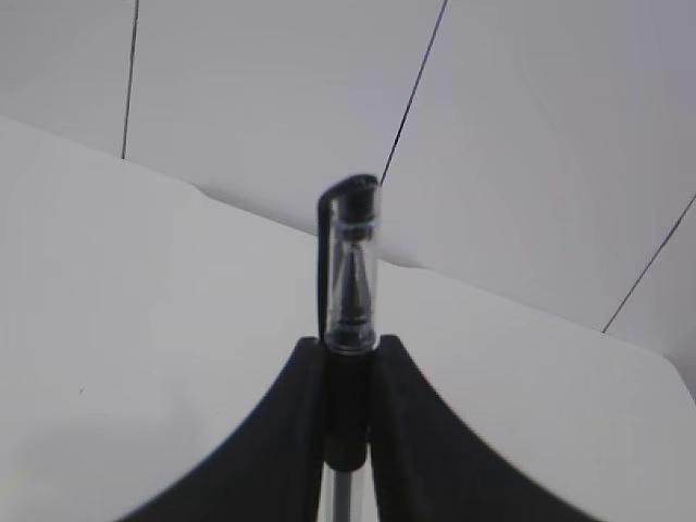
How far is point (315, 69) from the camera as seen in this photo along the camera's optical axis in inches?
28.41

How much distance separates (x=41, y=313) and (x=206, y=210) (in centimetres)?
30.0

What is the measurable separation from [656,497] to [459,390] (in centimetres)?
22.3

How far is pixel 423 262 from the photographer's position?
826 millimetres

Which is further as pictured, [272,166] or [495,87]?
[272,166]

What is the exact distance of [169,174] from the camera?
2.783ft

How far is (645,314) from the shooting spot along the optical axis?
79.4cm

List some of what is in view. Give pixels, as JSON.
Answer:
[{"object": "clear-capped pen", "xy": [353, 287]}]

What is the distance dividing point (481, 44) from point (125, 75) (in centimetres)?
50.5

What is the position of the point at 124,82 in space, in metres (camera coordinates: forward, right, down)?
(0.791, -0.332, -0.232)

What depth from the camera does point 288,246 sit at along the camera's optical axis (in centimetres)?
77.3

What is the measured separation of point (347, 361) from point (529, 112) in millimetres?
652

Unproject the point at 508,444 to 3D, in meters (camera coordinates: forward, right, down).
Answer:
(0.564, 0.166, 0.215)

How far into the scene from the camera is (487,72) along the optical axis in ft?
2.219

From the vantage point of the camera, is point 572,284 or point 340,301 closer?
point 340,301

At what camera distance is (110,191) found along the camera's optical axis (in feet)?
2.489

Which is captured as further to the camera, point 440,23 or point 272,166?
point 272,166

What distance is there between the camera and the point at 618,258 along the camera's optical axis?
758mm
